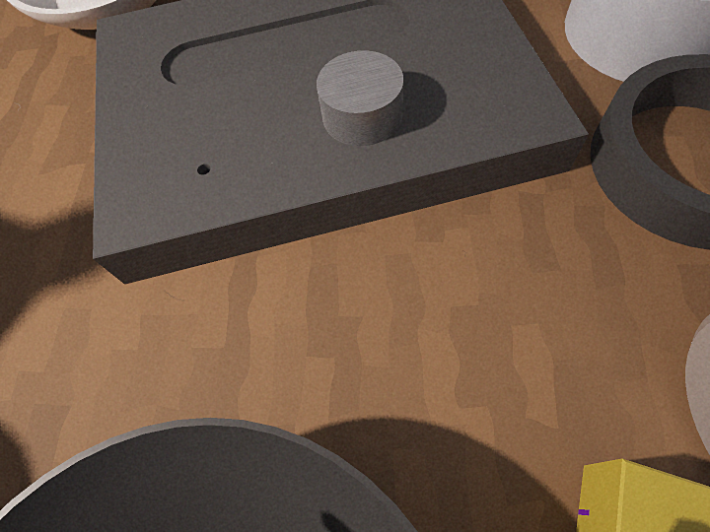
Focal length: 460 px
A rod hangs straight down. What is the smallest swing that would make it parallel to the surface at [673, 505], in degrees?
90
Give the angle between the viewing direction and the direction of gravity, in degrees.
27
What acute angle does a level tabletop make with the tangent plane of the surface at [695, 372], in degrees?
90
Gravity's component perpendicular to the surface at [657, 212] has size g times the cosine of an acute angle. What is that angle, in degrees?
90
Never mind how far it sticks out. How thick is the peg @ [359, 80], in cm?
4
